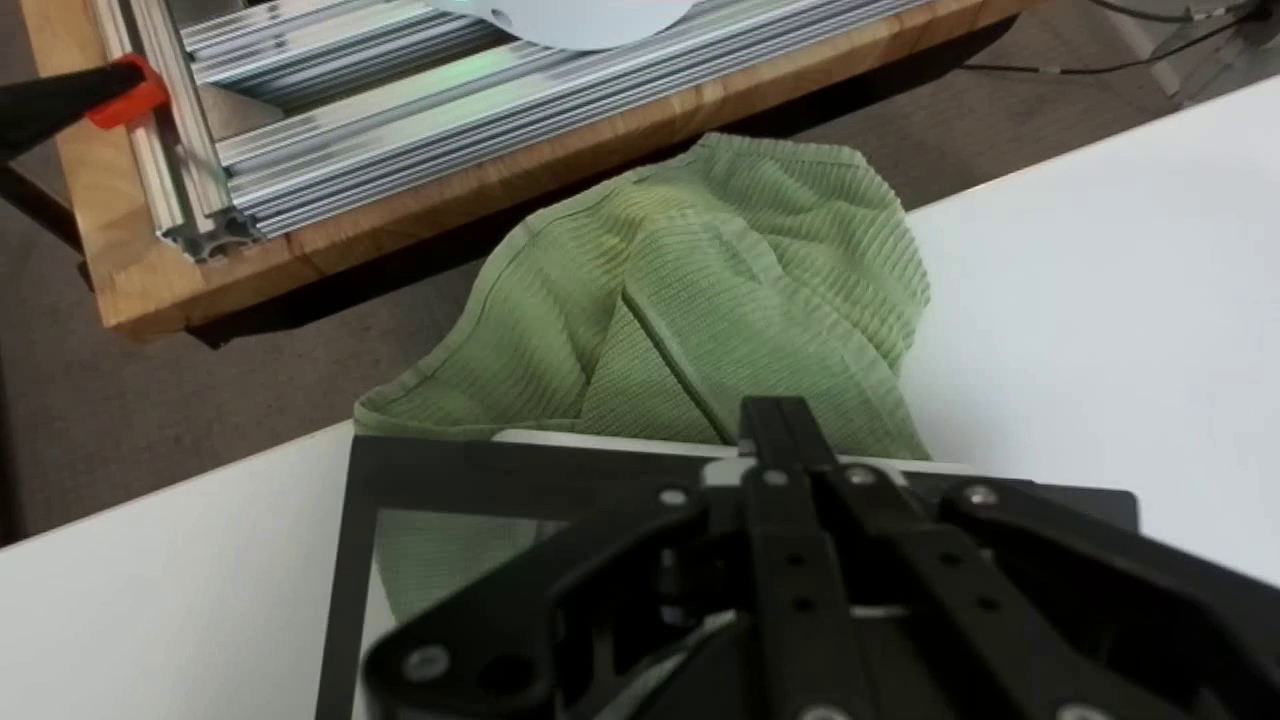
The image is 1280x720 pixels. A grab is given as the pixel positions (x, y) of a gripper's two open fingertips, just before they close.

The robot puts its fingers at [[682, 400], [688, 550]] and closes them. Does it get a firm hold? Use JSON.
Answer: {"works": false, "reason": "off_balance"}

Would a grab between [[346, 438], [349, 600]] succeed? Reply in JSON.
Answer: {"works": false, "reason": "slips"}

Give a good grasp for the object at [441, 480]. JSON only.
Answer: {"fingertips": [[497, 565], [503, 415]]}

